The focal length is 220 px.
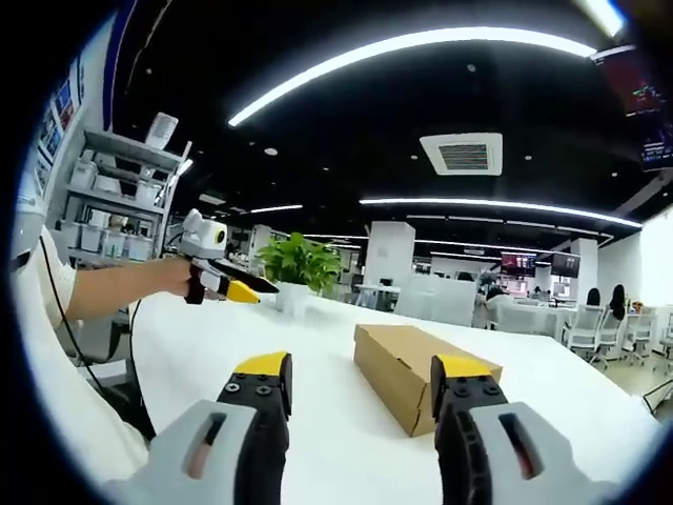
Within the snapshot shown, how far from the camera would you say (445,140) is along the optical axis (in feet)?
6.67

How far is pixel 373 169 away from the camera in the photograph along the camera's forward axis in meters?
3.31

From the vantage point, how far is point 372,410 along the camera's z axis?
0.929 ft

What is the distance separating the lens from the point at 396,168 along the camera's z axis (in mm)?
3141

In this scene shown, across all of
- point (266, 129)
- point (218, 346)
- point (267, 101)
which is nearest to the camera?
point (218, 346)

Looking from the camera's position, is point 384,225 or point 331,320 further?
point 384,225

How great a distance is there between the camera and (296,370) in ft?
1.28

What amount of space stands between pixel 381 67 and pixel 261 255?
1.86 metres

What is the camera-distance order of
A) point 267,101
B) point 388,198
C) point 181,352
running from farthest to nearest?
1. point 388,198
2. point 267,101
3. point 181,352

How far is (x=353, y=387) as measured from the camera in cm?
35.8

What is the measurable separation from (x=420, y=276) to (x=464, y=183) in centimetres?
257.1

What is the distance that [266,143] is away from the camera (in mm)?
2823

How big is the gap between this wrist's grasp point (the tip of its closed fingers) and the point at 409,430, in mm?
211

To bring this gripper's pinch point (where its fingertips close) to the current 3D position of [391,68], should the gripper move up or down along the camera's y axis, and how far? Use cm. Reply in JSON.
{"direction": "up", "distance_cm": 171.8}

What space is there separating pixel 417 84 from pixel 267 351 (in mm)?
2257

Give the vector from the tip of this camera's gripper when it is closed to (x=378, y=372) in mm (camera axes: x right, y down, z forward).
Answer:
(32, 147, 220)

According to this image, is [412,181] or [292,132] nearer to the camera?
[292,132]

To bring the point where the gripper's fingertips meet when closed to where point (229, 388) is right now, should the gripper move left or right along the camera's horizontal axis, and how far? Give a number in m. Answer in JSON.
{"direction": "left", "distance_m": 0.059}

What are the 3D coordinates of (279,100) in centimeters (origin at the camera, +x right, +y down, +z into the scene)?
(-83.5, -176.2, 193.1)

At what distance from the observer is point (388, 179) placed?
3.51 m

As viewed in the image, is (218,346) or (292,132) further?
(292,132)

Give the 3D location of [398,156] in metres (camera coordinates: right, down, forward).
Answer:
(0.622, -1.407, 2.826)

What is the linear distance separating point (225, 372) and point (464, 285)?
1204mm

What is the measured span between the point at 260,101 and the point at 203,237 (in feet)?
7.49

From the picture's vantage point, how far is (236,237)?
4.80 m

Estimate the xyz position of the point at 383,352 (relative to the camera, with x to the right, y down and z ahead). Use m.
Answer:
(0.050, 0.159, 0.341)

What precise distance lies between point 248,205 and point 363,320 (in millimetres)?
5064
